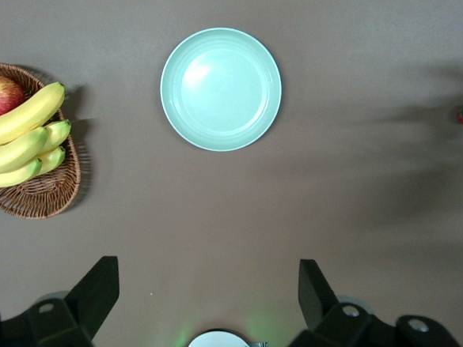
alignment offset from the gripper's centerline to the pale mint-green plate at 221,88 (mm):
3 left, 152 up
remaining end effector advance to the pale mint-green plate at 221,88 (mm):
370
